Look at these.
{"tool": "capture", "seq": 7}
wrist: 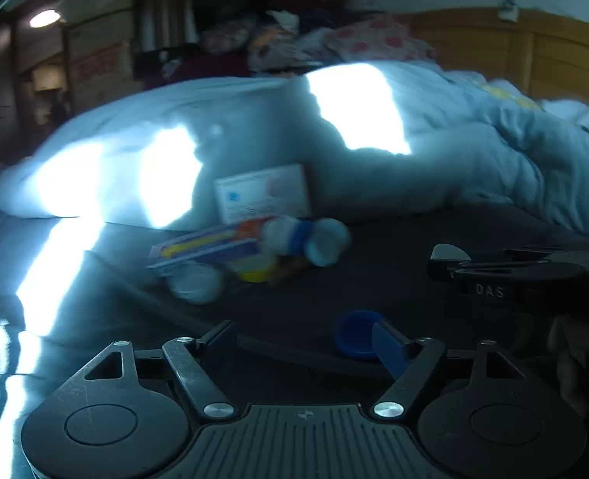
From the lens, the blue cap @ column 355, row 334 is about 20.4 cm away.
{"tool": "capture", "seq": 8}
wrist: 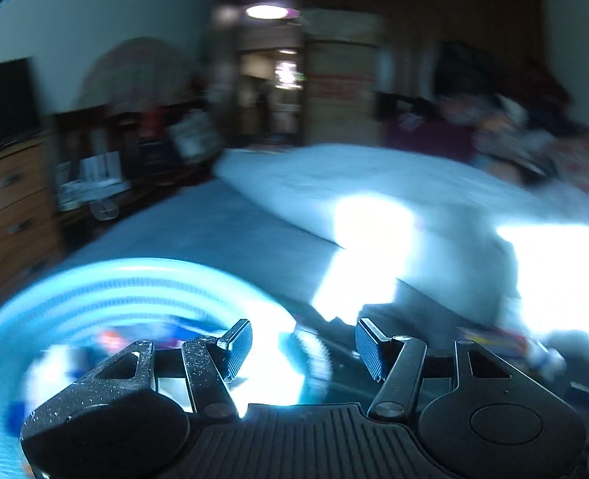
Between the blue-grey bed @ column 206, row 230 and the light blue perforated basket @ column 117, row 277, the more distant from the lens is the blue-grey bed.
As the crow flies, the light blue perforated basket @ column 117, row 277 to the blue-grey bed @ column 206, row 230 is 39.0 cm.
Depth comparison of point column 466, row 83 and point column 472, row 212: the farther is point column 466, row 83.
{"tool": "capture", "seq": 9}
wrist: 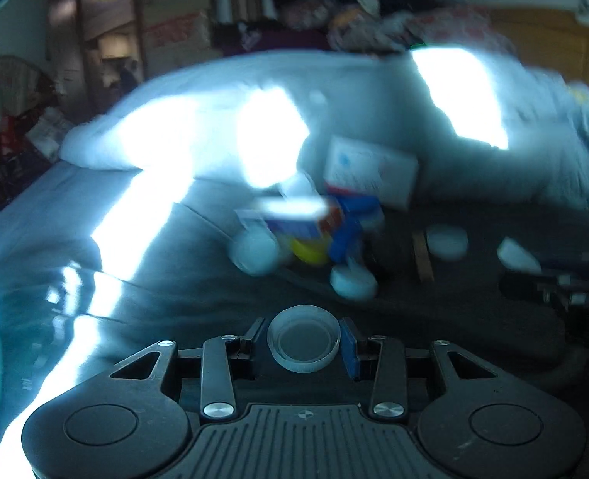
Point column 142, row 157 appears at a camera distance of 47.8 cm.
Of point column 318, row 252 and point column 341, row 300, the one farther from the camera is point column 318, row 252.
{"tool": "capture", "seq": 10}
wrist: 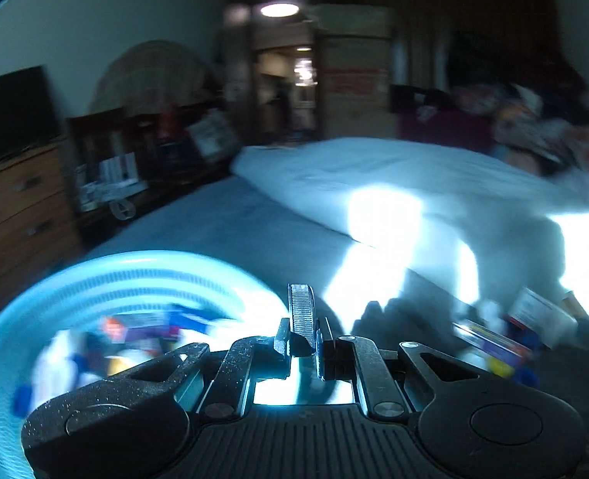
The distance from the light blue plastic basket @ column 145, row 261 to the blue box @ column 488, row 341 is 48.6 cm.
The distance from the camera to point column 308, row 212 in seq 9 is 23.4 cm.
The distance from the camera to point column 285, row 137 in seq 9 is 37.3 cm.
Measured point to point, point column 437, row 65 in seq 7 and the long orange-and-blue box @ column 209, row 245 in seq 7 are 116.5 cm apart.
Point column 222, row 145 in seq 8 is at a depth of 213.6 cm.
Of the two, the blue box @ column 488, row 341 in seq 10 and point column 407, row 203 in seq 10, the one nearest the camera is the blue box @ column 488, row 341 in seq 10.
